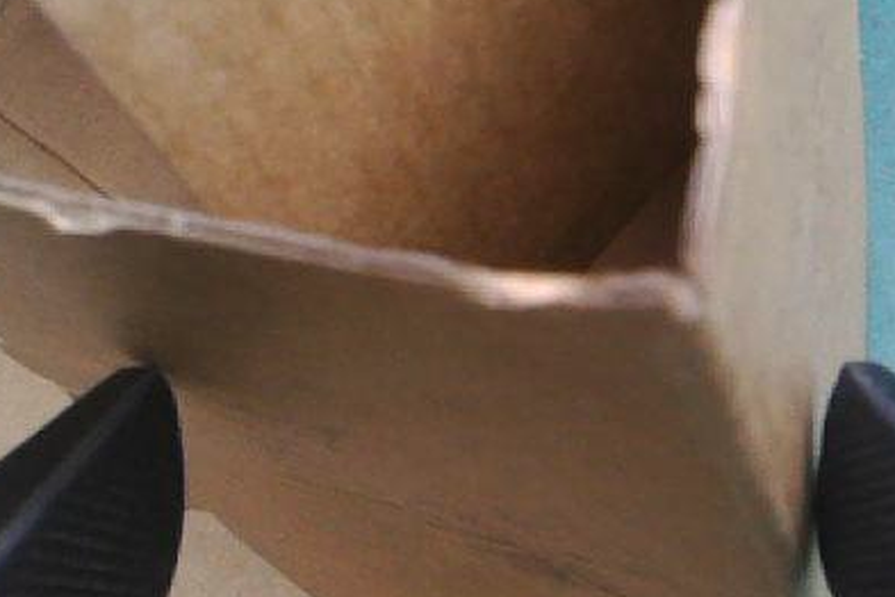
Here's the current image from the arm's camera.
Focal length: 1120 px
pointing at the box located at [392, 338]: required horizontal and vertical move
I need it in centimeters. 0.8cm left, then 2.8cm up.
